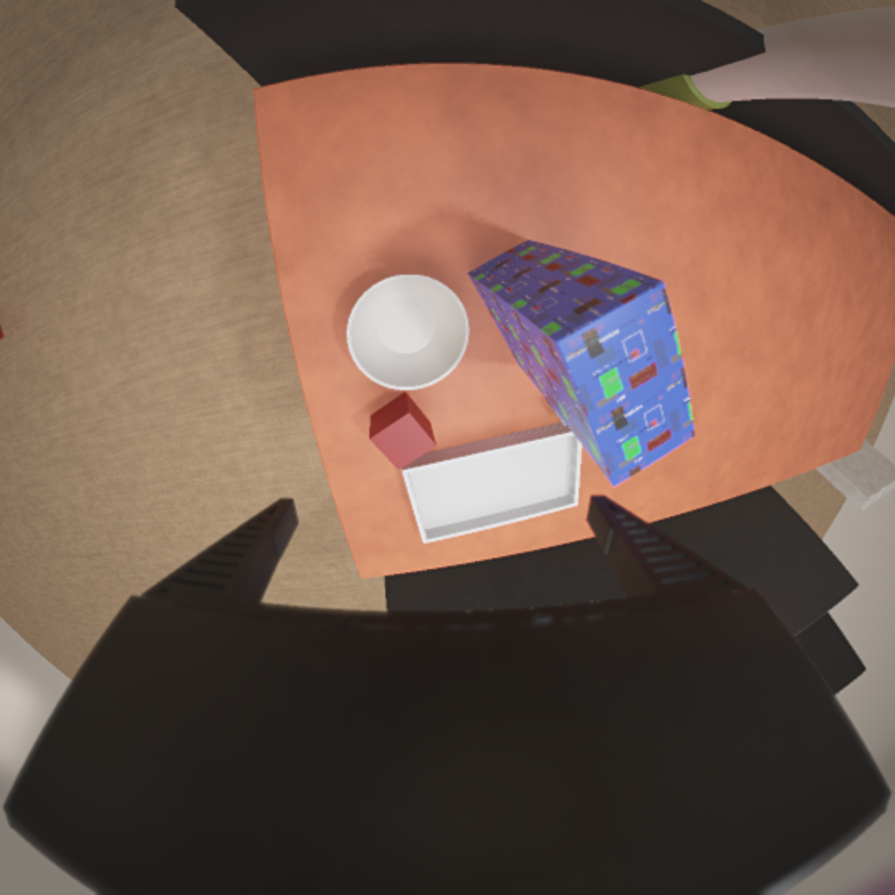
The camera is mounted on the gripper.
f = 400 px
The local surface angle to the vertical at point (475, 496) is 90 deg.
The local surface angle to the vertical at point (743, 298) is 90 deg.
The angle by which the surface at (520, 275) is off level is 90 deg.
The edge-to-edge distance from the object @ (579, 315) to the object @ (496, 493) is 0.089m.
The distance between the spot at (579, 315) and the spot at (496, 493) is 0.355m.
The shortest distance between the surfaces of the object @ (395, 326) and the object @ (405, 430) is 0.018m.
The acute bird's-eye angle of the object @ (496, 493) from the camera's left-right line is 9 deg.
